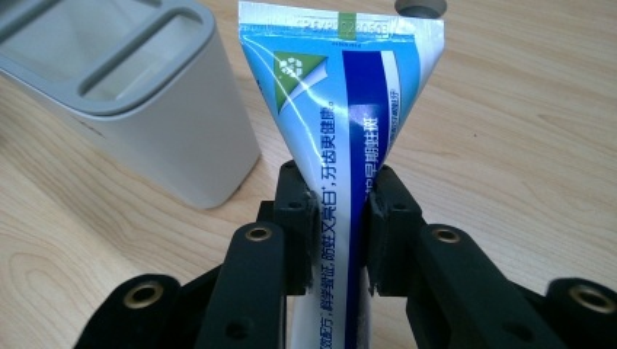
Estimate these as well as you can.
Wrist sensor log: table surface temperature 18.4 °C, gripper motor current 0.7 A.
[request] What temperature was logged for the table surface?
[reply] The table surface was logged at 18.4 °C.
[request] What's farther from the viewpoint: the spot at (105,186) or the spot at (101,90)?
[reply] The spot at (105,186) is the more distant one.
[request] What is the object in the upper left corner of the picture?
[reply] It is a white container with a grey top that has openings in it, like a toothbrush holder.
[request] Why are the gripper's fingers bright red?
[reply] The gripper's fingers are actually black, not red.
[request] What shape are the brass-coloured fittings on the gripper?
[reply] Round, like rings
